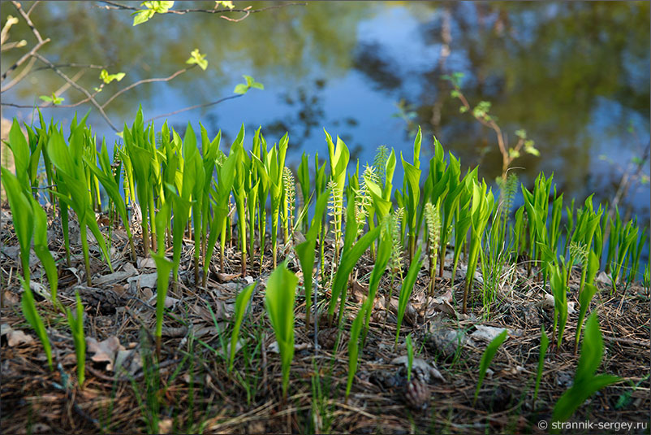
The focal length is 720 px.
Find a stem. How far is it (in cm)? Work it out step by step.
Location: (85, 251)
Edge pixels: (81, 219), (89, 286)
Apparent size = sqrt((89 - 81)^2 + (286 - 219)^2) = 67 px
True size: about 8.3 cm
Distance = focal length * true size / apparent size = 720 * 8.3 / 67 = 89.2 cm
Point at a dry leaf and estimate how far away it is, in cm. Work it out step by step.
Location: (112, 277)
Edge pixels: (92, 282), (132, 273)
Apparent size = sqrt((132 - 92)^2 + (282 - 273)^2) = 41 px
True size: about 5.4 cm
Distance = focal length * true size / apparent size = 720 * 5.4 / 41 = 94.8 cm
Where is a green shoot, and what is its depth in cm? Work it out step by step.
Location: (282, 315)
Edge pixels: (281, 264), (286, 398)
Apparent size = sqrt((286 - 281)^2 + (398 - 264)^2) = 134 px
True size: about 13.2 cm
Distance = focal length * true size / apparent size = 720 * 13.2 / 134 = 70.9 cm
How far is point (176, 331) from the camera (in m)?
0.838
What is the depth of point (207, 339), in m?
0.837
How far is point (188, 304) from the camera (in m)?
0.890
